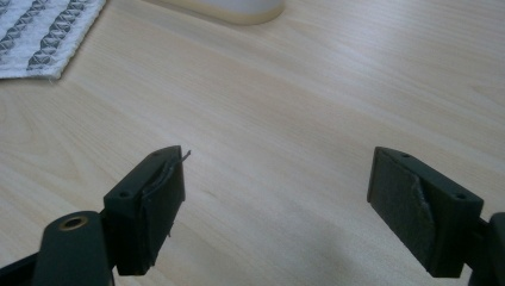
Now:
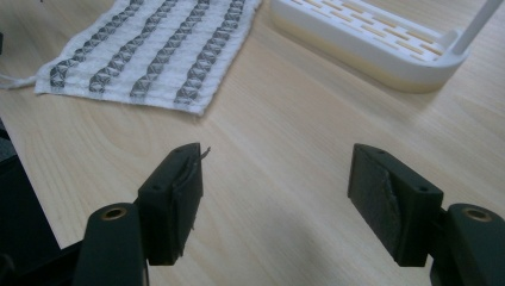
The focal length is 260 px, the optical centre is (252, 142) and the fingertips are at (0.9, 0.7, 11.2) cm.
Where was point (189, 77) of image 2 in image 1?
[43, 47]
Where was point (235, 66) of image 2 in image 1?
[93, 32]
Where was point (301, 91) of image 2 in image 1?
[154, 40]
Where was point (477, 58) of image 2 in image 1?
out of view
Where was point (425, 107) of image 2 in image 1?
[264, 33]
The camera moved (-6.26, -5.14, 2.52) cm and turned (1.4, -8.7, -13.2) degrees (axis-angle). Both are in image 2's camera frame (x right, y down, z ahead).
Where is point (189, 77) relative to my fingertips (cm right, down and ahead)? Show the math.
In image 1: (43, 47)
Lens distortion: small
Without the rotation = (43, 47) rotated by (-1.4, 8.7, 13.2) degrees = (125, 26)
Disparity in x = 125 - 189 = -64 px
Pixels from centre = 125 - 252 = -127 px
Depth = (focal length · move right - pixels from centre · move ahead) / disparity = (260 · (-6.26) - (-127) · 2.52) / (-64) = (-1627.6 - (-320.04)) / (-64) = -1307.56 / (-64) = 20.4 cm
Right of the camera = (x - centre x) · depth / focal length = (189 - 252) · 20.4 / 260 = -4.9 cm
Down from the camera = (y - centre y) · depth / focal length = (77 - 142) · 20.4 / 260 = -5.1 cm
From the fingertips = (right, down, depth) - fingertips = (-4.9, -5.1, 20.4) - (0.9, 0.7, 11.2) = (-5.8, -5.8, 9.2) cm
Between the fingers? no
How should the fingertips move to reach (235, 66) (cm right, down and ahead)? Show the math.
In image 1: (93, 32)
Lens distortion: small
Without the rotation = (93, 32) rotated by (-1.4, 8.7, 13.2) degrees = (169, 20)
Disparity in x = 169 - 235 = -66 px
Pixels from centre = 169 - 252 = -83 px
Depth = (focal length · move right - pixels from centre · move ahead) / disparity = (260 · (-6.26) - (-83) · 2.52) / (-66) = (-1627.6 - (-209.16)) / (-66) = -1418.44 / (-66) = 21.5 cm
Right of the camera = (x - centre x) · depth / focal length = (235 - 252) · 21.5 / 260 = -1.4 cm
Down from the camera = (y - centre y) · depth / focal length = (66 - 142) · 21.5 / 260 = -6.3 cm
From the fingertips = (right, down, depth) - fingertips = (-1.4, -6.3, 21.5) - (0.9, 0.7, 11.2) = (-2.3, -7.0, 10.3) cm
Between the fingers? no
